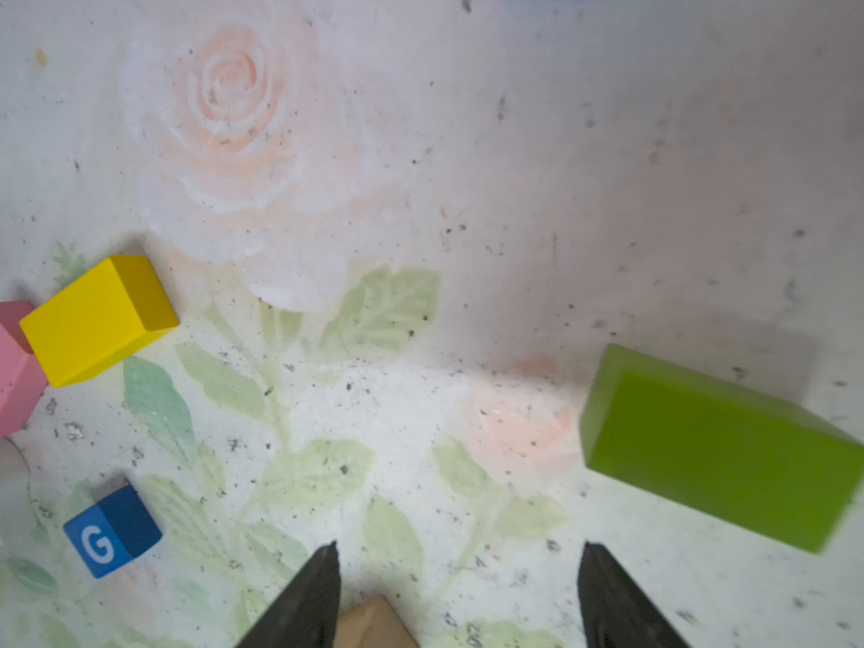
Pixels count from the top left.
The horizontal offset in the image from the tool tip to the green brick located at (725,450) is 0.070m to the right.
